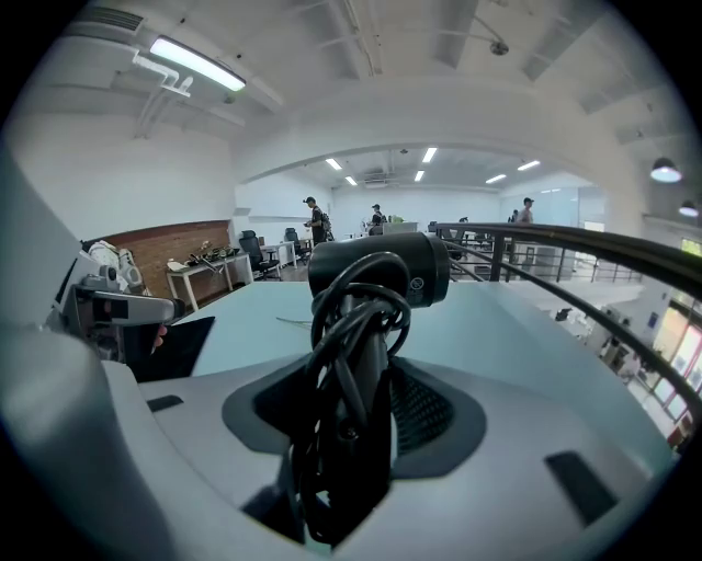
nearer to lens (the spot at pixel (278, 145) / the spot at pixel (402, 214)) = spot at pixel (278, 145)
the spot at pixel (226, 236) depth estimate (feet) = 9.2
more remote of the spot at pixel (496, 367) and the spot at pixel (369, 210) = spot at pixel (369, 210)
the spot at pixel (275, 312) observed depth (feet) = 1.6
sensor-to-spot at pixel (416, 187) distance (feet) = 17.1
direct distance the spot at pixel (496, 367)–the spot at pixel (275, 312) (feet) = 1.9
